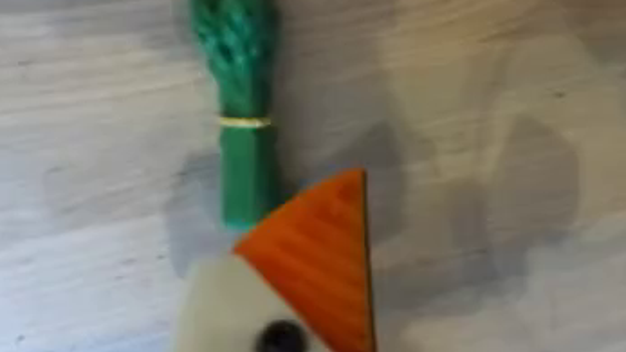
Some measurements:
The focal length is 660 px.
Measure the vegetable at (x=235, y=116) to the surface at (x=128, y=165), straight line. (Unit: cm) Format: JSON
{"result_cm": 4.8}
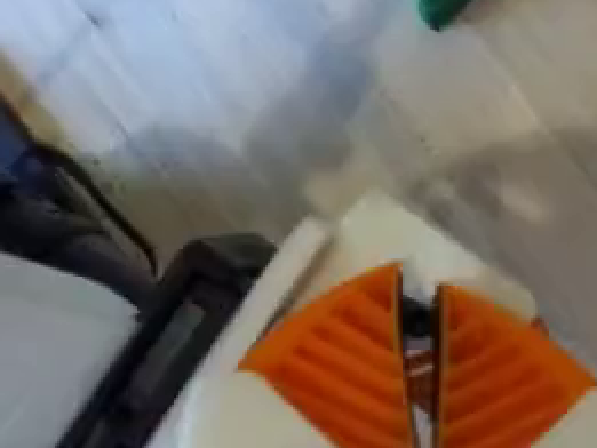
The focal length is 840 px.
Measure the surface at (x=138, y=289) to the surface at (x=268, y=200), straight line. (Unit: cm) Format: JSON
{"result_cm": 17.1}
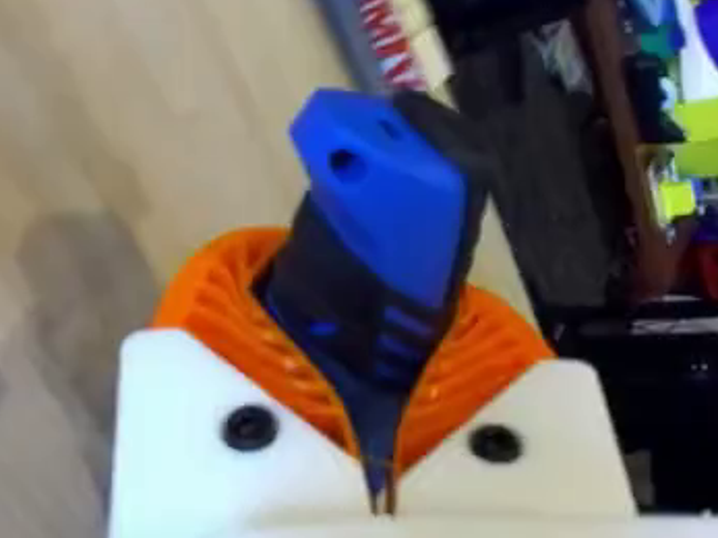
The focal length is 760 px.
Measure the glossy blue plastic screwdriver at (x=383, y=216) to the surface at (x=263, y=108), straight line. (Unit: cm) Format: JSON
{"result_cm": 19.0}
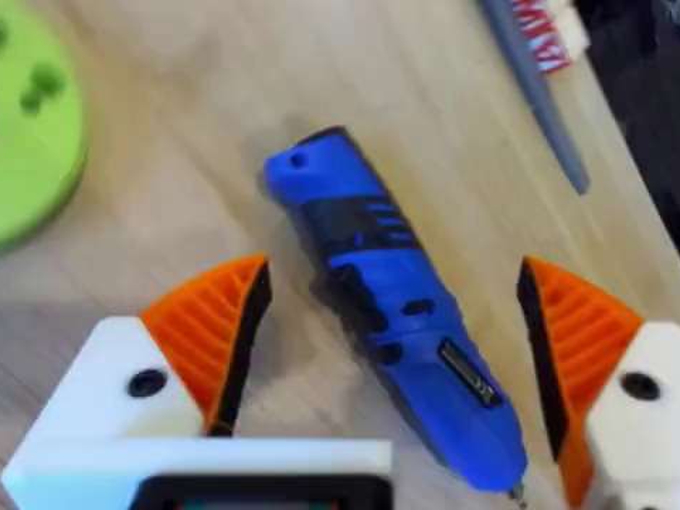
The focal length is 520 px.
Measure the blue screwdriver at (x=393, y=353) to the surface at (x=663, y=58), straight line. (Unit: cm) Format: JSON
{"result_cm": 272.0}
